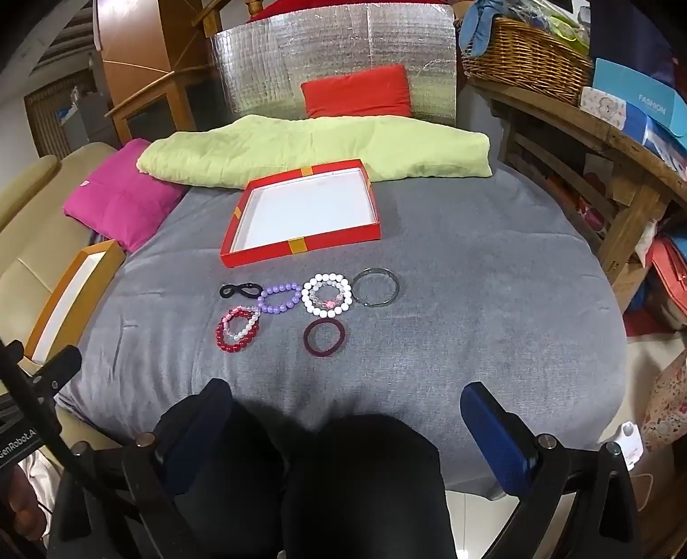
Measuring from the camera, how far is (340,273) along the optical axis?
38.6cm

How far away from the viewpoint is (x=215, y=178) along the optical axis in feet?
1.920

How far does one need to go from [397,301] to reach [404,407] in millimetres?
133

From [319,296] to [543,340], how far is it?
0.299 meters

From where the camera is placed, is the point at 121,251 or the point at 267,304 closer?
the point at 267,304

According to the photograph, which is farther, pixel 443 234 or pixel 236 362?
pixel 443 234

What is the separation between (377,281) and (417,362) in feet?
0.413

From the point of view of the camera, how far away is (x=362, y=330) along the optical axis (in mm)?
317

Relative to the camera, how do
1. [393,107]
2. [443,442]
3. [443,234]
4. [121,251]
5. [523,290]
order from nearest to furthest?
[443,442] < [523,290] < [443,234] < [121,251] < [393,107]

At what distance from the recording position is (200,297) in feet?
1.285

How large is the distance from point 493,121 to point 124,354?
1439 millimetres

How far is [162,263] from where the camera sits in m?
0.479

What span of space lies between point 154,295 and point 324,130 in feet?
1.778

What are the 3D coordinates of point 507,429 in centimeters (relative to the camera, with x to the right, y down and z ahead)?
(5.1, 4.5, 6.5)

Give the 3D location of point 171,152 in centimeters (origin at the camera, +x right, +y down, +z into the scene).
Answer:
(-44.2, -33.7, 55.8)

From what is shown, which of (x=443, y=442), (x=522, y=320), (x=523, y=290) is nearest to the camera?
(x=443, y=442)

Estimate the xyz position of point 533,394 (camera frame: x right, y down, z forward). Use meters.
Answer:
(0.211, 0.123, 0.232)

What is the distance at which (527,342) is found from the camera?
0.275m

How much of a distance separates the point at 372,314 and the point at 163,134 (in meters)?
1.195

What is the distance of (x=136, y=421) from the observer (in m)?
0.284

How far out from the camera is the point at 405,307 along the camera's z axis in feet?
1.083

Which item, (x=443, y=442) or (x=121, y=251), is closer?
(x=443, y=442)

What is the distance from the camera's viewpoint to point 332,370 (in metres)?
0.289
